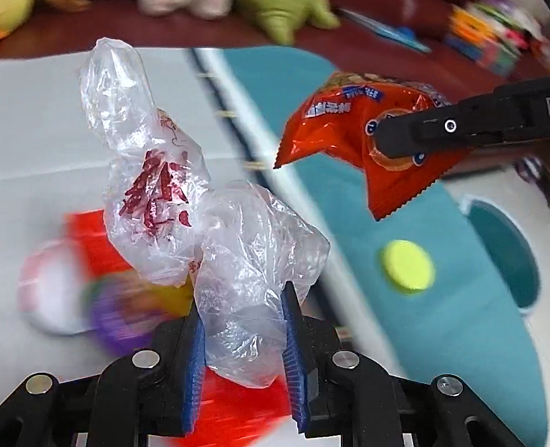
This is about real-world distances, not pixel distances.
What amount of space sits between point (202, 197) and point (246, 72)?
0.41 metres

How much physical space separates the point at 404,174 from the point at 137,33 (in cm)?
61.2

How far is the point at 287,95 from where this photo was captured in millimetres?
449

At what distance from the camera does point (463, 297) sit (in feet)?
1.05

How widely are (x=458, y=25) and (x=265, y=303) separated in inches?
66.42

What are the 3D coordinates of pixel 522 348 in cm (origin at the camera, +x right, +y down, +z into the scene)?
(27.9, 14.1, 29.9)

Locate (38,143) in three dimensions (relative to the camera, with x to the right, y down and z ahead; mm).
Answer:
(-230, -77, 278)

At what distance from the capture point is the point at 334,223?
12.96 inches

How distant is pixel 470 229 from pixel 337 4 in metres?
1.00

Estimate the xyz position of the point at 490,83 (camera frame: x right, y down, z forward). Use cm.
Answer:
(89.9, -55.5, 115.0)

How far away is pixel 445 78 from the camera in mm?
944

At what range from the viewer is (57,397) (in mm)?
59

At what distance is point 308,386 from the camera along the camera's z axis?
0.07 meters

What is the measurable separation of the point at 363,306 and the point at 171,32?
610 millimetres

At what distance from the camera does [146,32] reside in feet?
1.88

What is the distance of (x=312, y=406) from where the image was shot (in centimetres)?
7.1

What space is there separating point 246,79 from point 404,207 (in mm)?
266

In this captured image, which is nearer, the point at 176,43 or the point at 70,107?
the point at 70,107

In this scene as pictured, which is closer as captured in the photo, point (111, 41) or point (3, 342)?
point (111, 41)

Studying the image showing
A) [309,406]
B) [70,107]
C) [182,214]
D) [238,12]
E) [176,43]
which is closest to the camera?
[309,406]

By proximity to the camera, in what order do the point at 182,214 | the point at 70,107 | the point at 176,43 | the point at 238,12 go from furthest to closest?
1. the point at 238,12
2. the point at 176,43
3. the point at 70,107
4. the point at 182,214

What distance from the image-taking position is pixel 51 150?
0.915ft

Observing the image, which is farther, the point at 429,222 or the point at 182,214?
the point at 429,222
